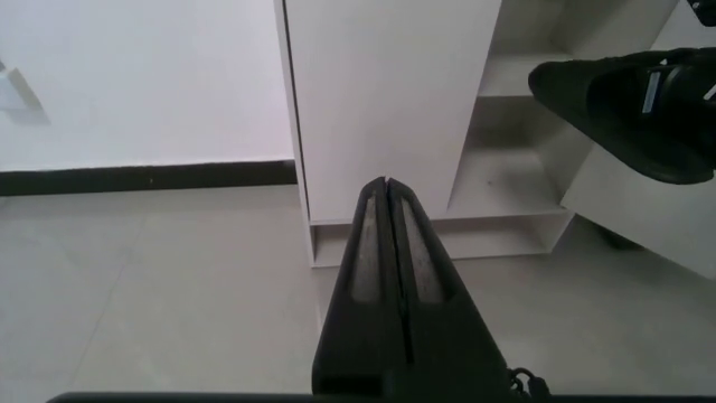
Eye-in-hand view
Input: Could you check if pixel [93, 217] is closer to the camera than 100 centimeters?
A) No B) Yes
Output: B) Yes
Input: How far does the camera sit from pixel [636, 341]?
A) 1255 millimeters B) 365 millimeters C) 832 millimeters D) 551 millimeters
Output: D) 551 millimeters
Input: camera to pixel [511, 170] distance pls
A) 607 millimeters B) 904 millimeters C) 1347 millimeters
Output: A) 607 millimeters
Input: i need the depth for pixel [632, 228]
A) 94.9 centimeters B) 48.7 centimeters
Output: B) 48.7 centimeters
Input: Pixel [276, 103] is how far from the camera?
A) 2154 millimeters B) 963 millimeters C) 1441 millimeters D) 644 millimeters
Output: D) 644 millimeters
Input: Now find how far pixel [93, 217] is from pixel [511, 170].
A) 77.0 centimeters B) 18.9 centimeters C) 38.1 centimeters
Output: A) 77.0 centimeters
